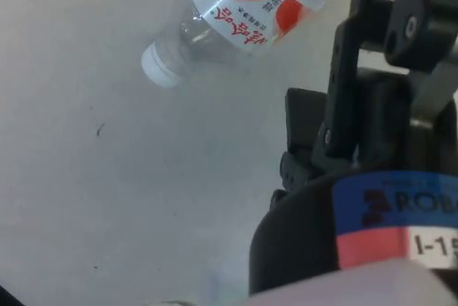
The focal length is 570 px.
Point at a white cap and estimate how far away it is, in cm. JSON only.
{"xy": [166, 79], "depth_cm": 36.8}
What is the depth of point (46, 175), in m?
0.500
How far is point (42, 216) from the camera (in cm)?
53.9
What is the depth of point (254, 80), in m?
0.430
